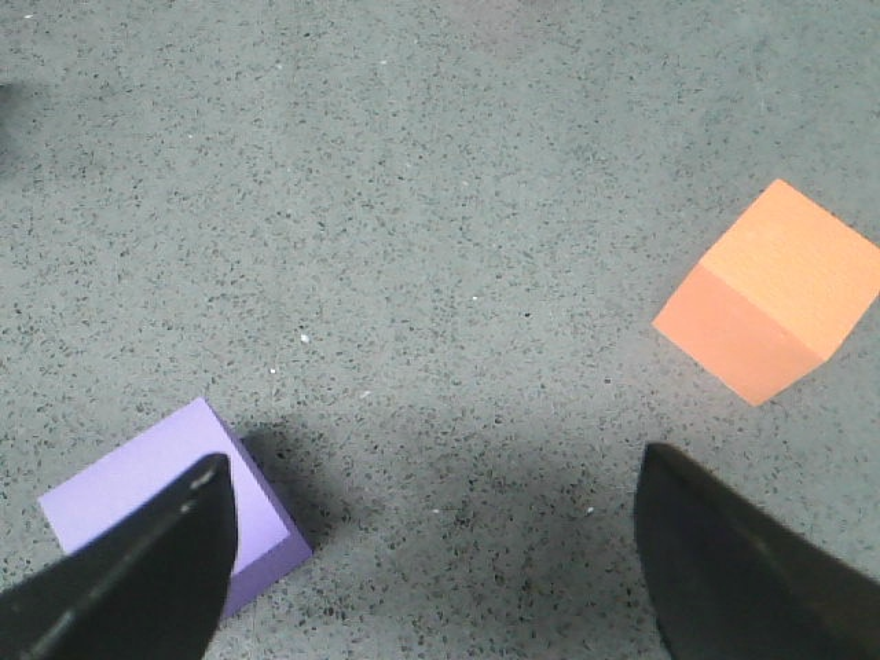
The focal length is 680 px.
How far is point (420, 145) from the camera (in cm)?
36.8
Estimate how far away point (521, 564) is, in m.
0.281
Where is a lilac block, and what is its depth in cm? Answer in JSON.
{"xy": [92, 501], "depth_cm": 22.6}
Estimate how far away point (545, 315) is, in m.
0.329
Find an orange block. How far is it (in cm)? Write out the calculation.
Pixel: (772, 301)
Edge pixels: (714, 373), (836, 219)
Span in pixels = √((836 - 714)² + (373 - 219)²) = 196 px
Real span ≈ 8.2 cm
Distance from the camera = focal length · real span / span in pixels = 680 · 8.2 / 196 = 28.4 cm
